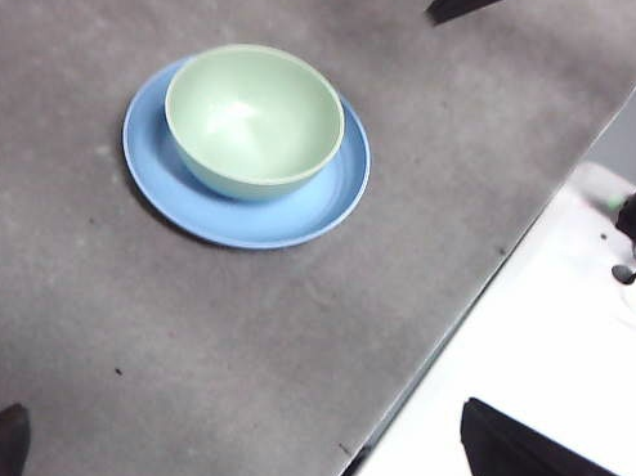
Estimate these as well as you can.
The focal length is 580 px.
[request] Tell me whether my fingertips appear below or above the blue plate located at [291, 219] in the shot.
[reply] Below.
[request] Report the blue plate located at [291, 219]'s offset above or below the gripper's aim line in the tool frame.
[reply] 4.8 cm down.
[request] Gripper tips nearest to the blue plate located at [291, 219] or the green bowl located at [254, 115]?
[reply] The blue plate.
